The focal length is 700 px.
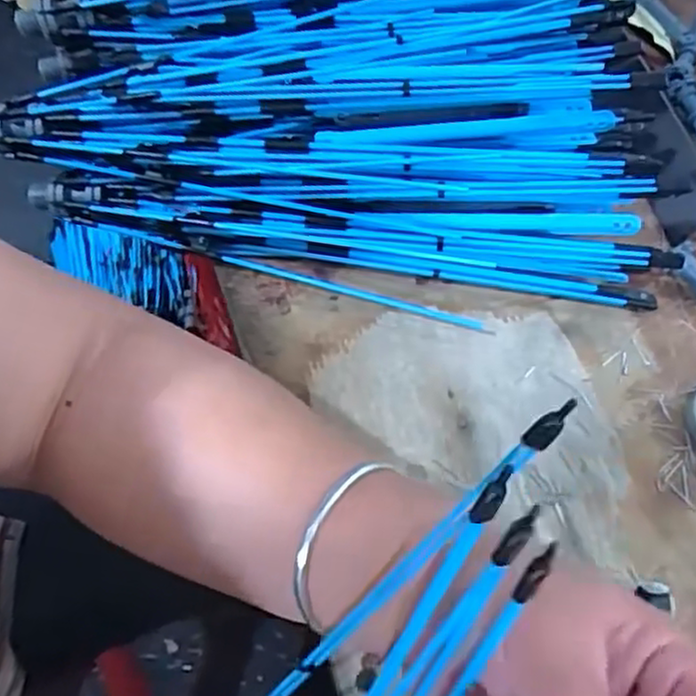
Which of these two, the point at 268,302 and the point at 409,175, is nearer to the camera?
the point at 409,175

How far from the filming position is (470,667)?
0.672ft

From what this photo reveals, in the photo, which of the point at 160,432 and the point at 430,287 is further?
the point at 430,287

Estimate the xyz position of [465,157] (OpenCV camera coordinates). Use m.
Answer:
(0.056, -0.090, 0.321)

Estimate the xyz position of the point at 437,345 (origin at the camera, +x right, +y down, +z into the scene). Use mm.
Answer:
(46, -2, 359)

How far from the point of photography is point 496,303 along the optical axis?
0.369 metres

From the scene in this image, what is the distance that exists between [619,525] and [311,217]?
0.204 meters

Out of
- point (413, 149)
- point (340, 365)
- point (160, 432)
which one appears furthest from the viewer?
point (340, 365)

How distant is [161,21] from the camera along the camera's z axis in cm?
35.7

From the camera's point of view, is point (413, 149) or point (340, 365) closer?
point (413, 149)

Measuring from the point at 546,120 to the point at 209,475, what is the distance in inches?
8.49

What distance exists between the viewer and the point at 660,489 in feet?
1.077

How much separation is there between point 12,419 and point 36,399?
0.42 inches

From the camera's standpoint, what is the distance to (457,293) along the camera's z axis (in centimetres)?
37.1

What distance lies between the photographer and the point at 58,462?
311 mm

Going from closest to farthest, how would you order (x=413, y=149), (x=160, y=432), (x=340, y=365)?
1. (x=160, y=432)
2. (x=413, y=149)
3. (x=340, y=365)

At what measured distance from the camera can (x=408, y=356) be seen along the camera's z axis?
1.172 ft

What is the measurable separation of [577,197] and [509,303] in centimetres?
6.8

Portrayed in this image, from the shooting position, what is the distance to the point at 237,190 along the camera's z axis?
1.117ft

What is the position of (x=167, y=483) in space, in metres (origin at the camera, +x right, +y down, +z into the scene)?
(-0.067, 0.050, 0.292)

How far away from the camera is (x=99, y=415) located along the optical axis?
300 mm

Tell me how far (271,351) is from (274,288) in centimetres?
3.6

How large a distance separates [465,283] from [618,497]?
12.9 centimetres
